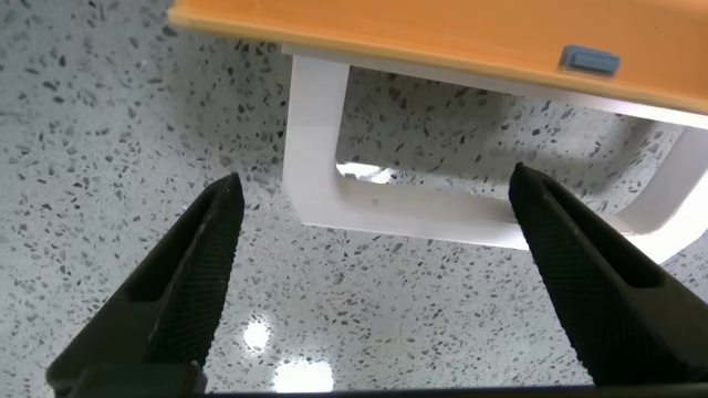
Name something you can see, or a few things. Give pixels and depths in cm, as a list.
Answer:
- handle [420,217]: 12.2 cm

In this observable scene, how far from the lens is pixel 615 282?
0.236ft

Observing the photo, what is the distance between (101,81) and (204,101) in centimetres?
3.5

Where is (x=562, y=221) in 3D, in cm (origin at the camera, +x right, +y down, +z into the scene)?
(5.3, 0.6, 8.8)

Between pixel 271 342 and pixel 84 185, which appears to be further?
pixel 271 342

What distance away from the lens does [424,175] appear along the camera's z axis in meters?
0.148

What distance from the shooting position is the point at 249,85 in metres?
0.127

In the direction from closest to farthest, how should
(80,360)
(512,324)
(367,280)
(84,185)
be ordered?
(80,360) → (84,185) → (367,280) → (512,324)

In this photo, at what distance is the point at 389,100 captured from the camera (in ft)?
0.435

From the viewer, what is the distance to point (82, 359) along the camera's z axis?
0.061 m

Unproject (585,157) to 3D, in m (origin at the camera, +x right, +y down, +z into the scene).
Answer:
(0.099, -0.017, 0.148)

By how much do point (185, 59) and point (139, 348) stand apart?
0.097 m

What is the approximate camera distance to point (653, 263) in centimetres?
7.5

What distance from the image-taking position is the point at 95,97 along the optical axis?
0.126 metres

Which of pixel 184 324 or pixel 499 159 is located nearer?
pixel 184 324

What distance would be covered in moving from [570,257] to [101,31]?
15.5cm

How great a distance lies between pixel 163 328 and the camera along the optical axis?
6.8cm
